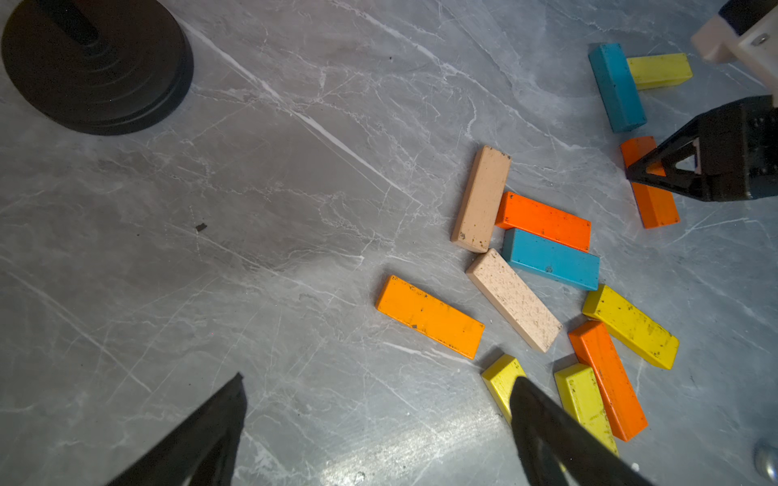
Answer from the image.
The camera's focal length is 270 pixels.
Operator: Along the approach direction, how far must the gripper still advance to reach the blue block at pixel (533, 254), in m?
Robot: Estimated 0.144 metres.
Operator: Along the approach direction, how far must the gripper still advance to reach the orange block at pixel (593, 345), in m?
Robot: Estimated 0.109 metres.
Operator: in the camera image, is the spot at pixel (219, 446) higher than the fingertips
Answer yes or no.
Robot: No.
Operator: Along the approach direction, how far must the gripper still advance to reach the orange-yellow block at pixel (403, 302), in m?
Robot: Estimated 0.104 metres.
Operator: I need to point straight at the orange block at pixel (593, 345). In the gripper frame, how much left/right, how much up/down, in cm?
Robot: To center the orange block at pixel (593, 345) on the tool axis, the gripper moves 18.4 centimetres to the right and 9.5 centimetres down.
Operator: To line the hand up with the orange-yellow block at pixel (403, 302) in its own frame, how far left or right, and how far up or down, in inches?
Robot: Shift 0.7 inches to the right and 1.9 inches down.
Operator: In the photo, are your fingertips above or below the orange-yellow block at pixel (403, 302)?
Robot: The fingertips appear below the orange-yellow block at pixel (403, 302) in the photo.
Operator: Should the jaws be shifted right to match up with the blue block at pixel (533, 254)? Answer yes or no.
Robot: Yes.
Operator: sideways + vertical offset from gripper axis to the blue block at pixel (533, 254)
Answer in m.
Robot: Aligning the claw with the blue block at pixel (533, 254) in gripper coordinates takes 0.133 metres to the right and 0.030 metres down.
